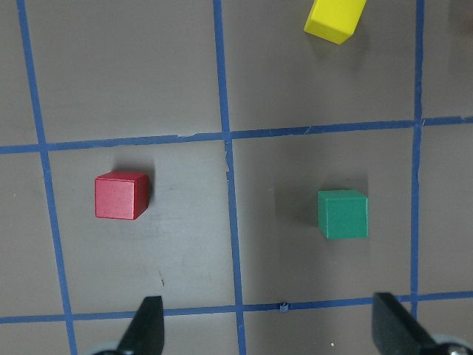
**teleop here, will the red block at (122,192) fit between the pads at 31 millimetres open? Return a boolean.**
false

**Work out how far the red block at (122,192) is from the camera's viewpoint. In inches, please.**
Close to 15.8 inches.

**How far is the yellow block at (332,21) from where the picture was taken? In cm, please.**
Looks like 37.0 centimetres.

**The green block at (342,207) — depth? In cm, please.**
It's 40.3 centimetres away.

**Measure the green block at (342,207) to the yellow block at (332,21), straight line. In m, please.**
Straight line: 0.207 metres.

